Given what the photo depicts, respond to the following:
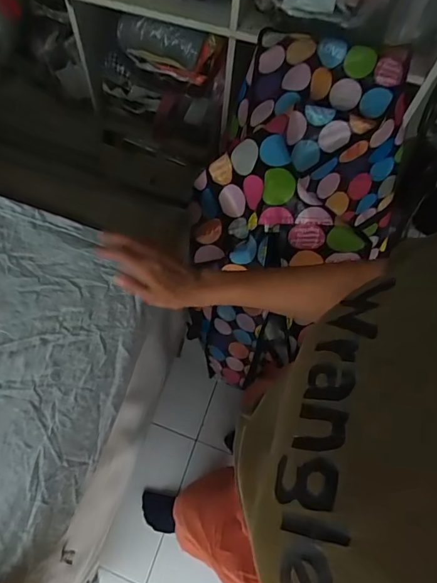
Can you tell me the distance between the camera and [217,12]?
92.6 centimetres

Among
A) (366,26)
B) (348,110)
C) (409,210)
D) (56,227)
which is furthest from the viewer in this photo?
(409,210)

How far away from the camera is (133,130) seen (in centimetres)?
132.3

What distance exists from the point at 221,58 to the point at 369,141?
47.5 centimetres

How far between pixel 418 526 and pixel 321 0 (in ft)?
3.245

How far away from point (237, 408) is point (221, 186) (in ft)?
2.616

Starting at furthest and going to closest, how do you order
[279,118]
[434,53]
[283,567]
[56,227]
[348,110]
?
1. [434,53]
2. [348,110]
3. [279,118]
4. [56,227]
5. [283,567]

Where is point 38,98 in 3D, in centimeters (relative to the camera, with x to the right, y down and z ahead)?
(-61.2, -64.7, 134.4)

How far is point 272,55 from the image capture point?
0.797m

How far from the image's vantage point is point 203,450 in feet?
4.096

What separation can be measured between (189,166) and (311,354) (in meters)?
1.151

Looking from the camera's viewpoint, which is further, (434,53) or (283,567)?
(434,53)

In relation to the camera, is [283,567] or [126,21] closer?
[283,567]

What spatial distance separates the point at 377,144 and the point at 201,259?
15.84 inches

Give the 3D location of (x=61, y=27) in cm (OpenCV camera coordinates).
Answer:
(-46.7, -77.4, 118.1)

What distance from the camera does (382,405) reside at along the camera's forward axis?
246 millimetres

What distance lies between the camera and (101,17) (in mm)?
1004

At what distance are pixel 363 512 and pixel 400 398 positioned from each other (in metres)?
0.062

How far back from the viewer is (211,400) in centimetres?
130.2

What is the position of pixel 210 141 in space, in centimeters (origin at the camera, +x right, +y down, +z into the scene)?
(-3.9, -48.1, 133.9)

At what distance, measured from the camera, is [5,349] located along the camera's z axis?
0.543 metres

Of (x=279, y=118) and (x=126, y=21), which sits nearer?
(x=279, y=118)

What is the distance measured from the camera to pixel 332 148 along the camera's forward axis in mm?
766
